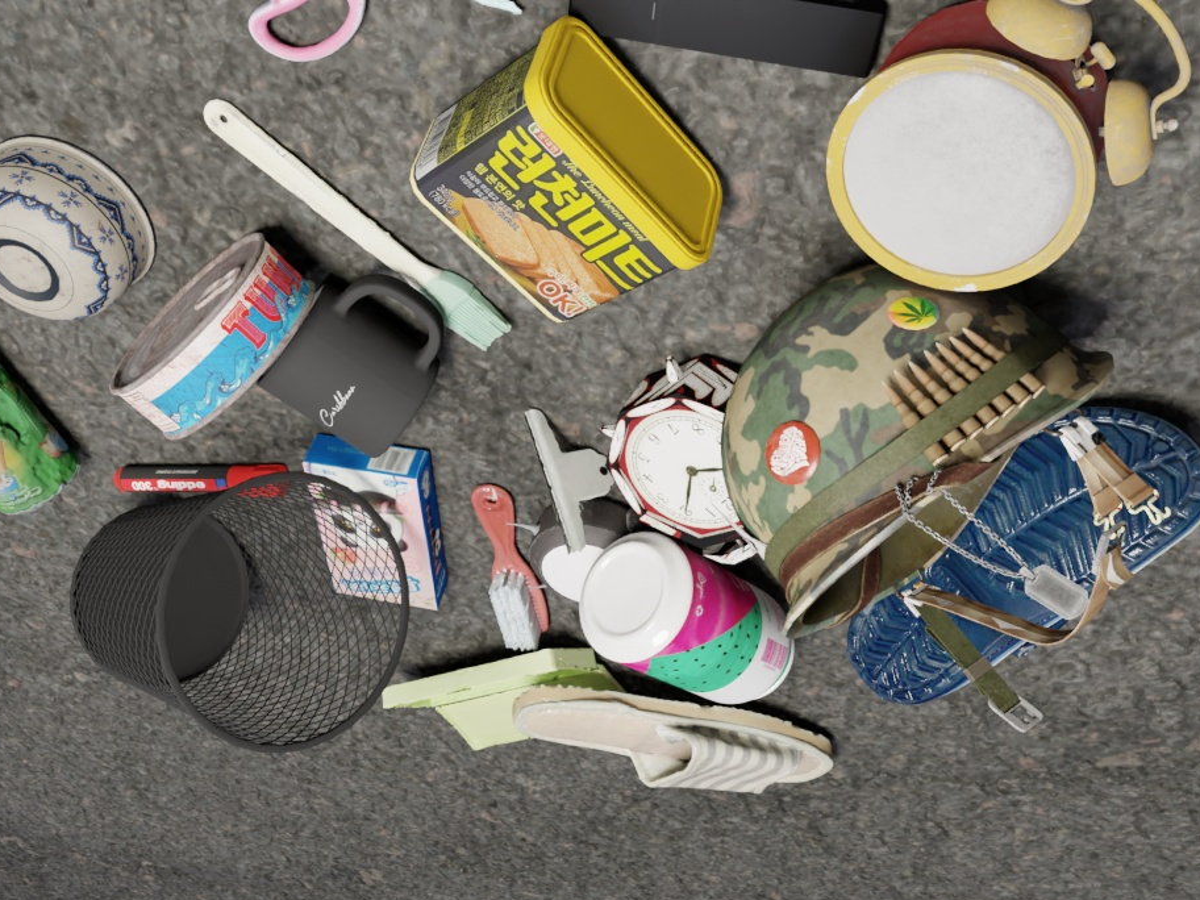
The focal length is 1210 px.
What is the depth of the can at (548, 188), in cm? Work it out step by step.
Edge pixels: (506, 66), (691, 268)
Real size across the line of sight ≈ 14.2 cm
Apparent size = √((691 - 506)² + (268 - 66)²) = 274 px
Depth = focal length · real size / apparent size = 1210 · 14.2 / 274 = 62.7 cm
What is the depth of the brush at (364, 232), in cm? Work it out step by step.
Edge pixels: (212, 100), (500, 338)
Real size across the line of sight ≈ 22.4 cm
Apparent size = √((500 - 212)² + (338 - 100)²) = 374 px
Depth = focal length · real size / apparent size = 1210 · 22.4 / 374 = 72.5 cm
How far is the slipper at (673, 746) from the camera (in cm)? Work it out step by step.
Edge pixels: (513, 722), (832, 767)
Real size across the line of sight ≈ 26.6 cm
Apparent size = √((832 - 513)² + (767 - 722)²) = 322 px
Depth = focal length · real size / apparent size = 1210 · 26.6 / 322 = 100.0 cm
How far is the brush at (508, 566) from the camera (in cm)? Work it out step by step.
Edge pixels: (480, 484), (534, 650)
Real size across the line of sight ≈ 13.3 cm
Apparent size = √((534 - 480)² + (650 - 484)²) = 175 px
Depth = focal length · real size / apparent size = 1210 · 13.3 / 175 = 92.0 cm
